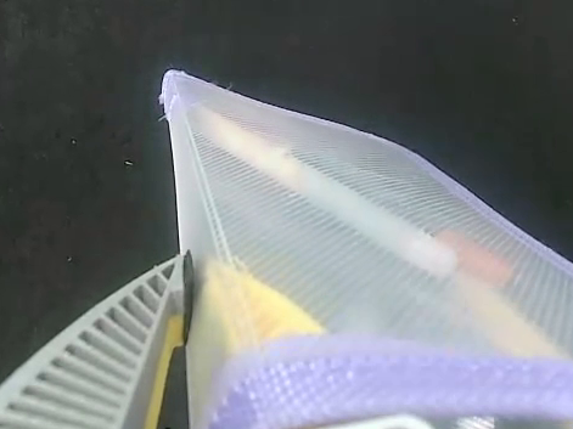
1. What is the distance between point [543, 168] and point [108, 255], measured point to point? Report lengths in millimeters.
259 millimeters.
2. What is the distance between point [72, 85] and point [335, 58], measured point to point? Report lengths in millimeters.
149 millimeters.
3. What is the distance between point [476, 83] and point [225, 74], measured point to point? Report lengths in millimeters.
151 millimeters.
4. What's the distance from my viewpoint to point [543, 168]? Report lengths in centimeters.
34.6 centimeters.
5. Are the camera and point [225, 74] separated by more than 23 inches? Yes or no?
No.
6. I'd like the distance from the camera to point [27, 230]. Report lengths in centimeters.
28.2 centimeters.
